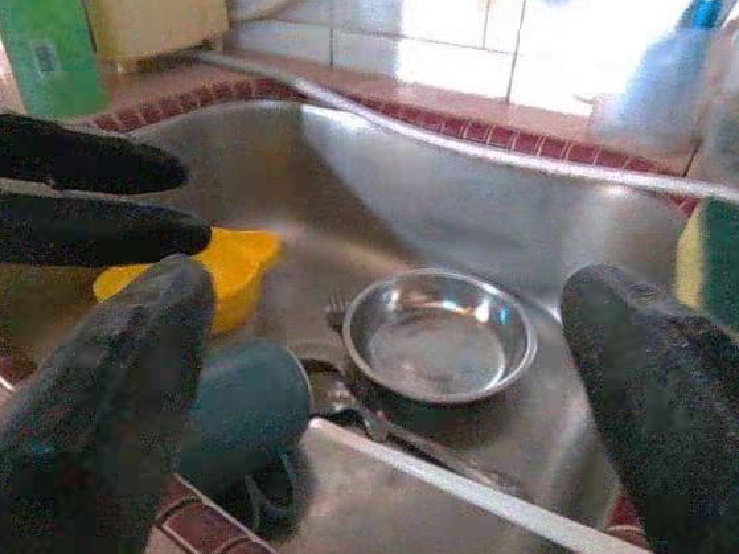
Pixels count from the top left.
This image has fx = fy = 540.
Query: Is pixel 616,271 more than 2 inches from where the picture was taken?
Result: yep
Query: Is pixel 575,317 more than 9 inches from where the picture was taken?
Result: nope
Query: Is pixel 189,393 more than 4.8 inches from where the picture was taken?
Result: nope
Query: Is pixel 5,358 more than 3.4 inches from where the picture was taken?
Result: yep
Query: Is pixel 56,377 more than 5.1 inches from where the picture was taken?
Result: nope
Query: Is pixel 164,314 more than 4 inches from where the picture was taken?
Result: nope
